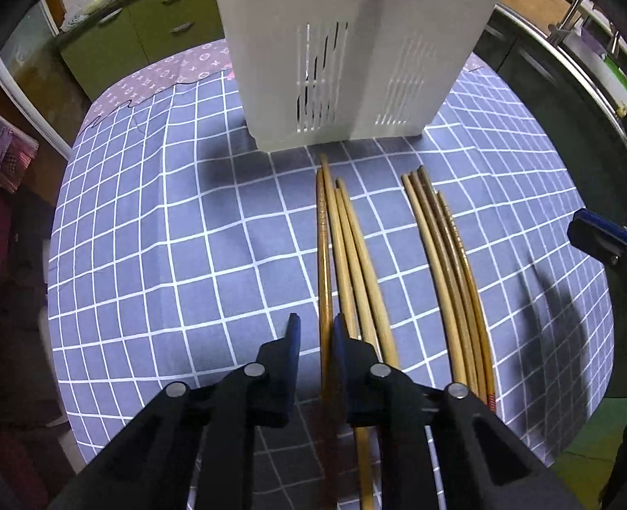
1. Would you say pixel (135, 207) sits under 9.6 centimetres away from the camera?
no
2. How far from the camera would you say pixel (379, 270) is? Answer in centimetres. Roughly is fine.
Roughly 15 centimetres from the viewpoint.
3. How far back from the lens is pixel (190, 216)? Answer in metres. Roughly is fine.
Approximately 0.16 metres.
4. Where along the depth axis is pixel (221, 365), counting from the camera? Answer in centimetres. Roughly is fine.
Close to 13 centimetres.
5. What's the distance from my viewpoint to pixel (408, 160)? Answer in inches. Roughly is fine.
Maybe 7 inches.
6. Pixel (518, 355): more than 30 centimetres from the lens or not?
no
